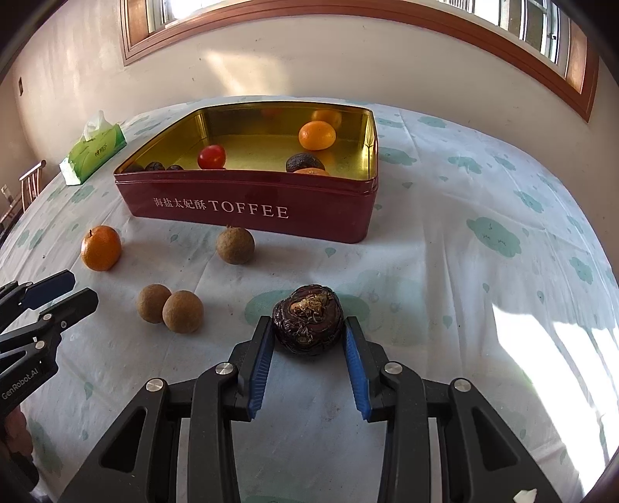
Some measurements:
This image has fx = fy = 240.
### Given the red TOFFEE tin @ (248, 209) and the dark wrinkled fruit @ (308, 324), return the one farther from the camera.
The red TOFFEE tin

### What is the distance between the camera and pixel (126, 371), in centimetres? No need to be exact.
About 10 centimetres

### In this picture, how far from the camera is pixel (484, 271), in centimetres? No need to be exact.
About 15 centimetres

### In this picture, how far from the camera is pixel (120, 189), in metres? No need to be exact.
About 0.16 metres

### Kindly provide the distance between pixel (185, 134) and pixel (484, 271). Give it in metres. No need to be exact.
About 0.36 metres

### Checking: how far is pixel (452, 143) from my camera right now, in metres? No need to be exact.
About 0.30 metres

